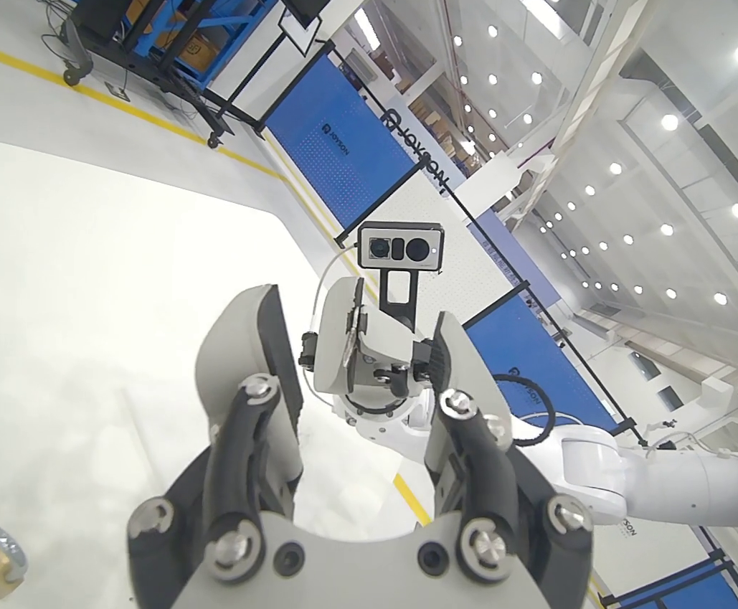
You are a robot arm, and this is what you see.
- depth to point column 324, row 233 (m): 3.39
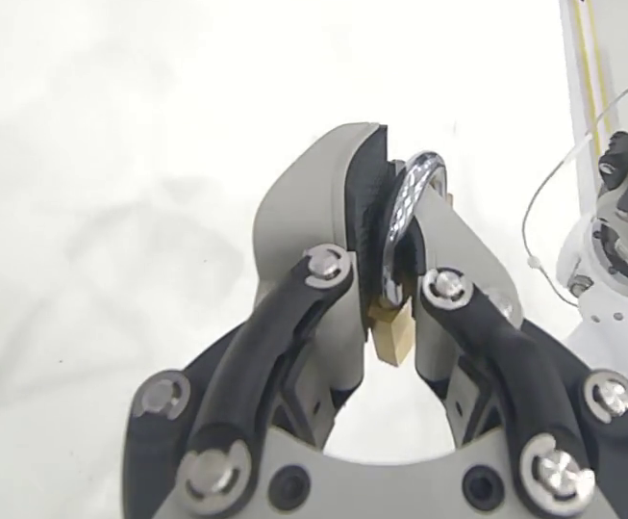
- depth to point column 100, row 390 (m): 0.23
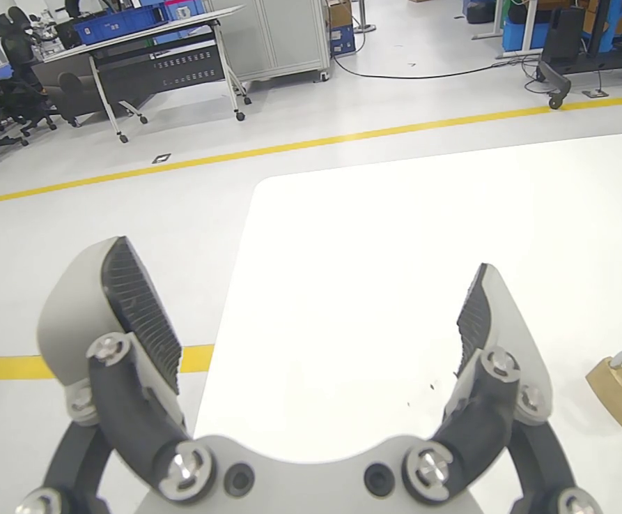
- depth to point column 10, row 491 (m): 0.95
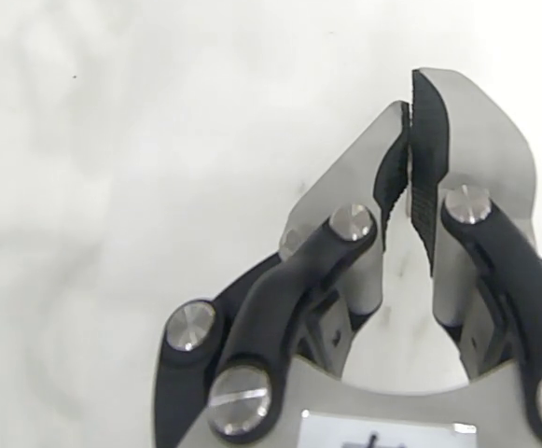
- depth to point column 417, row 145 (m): 0.10
